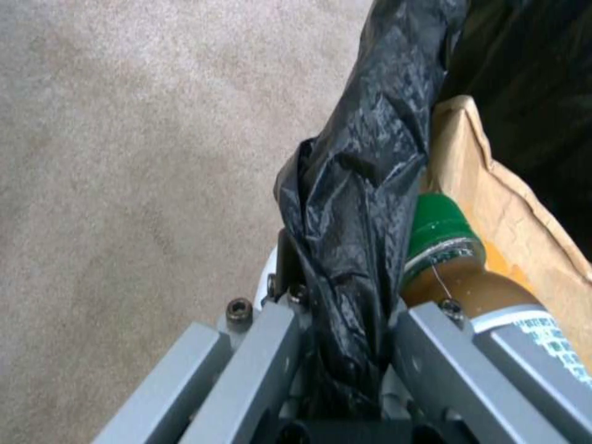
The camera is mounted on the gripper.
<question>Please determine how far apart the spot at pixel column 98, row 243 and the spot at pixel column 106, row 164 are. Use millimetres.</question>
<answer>100 millimetres</answer>
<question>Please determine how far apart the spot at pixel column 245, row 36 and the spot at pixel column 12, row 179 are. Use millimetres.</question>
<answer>469 millimetres</answer>
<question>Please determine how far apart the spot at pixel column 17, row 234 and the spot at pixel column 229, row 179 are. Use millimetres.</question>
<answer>300 millimetres</answer>
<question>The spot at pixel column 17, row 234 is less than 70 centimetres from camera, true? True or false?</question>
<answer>true</answer>
